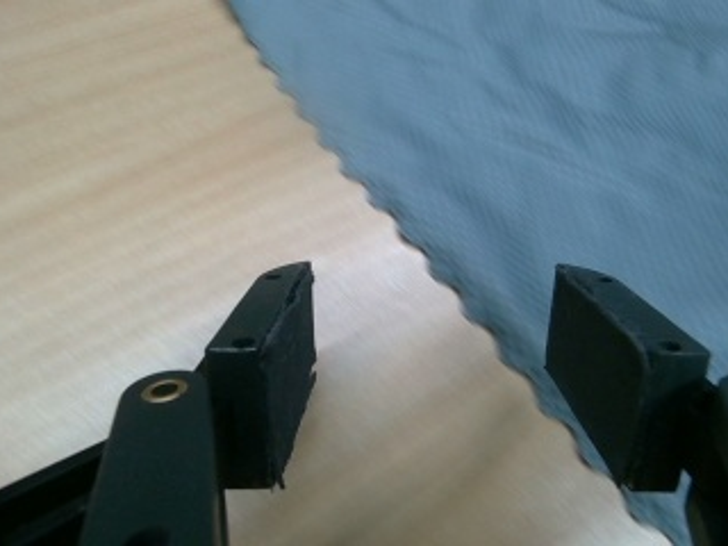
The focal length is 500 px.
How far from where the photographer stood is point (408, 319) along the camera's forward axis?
0.398 ft

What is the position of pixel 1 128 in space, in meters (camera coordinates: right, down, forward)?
(-0.104, -0.042, 0.145)

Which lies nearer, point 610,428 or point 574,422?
point 610,428

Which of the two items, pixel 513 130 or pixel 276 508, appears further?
pixel 513 130

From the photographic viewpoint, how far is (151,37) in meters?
0.169

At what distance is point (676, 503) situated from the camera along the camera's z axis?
0.101 meters

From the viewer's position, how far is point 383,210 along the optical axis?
0.451 ft

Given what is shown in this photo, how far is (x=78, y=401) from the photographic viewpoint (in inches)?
4.26

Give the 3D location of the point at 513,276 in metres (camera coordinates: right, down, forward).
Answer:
(0.039, 0.001, 0.129)

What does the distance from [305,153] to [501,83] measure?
0.073 metres

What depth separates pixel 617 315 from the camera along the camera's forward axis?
0.076 meters

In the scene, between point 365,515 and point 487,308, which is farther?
point 487,308

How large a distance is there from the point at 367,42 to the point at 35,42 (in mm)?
109

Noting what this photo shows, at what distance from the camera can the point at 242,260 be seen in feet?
0.418

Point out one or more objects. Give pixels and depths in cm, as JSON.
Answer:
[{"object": "cloth", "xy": [640, 137], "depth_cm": 15.6}]

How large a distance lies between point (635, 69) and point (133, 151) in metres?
0.171

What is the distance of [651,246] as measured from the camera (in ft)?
0.444

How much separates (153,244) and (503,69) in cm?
12.8
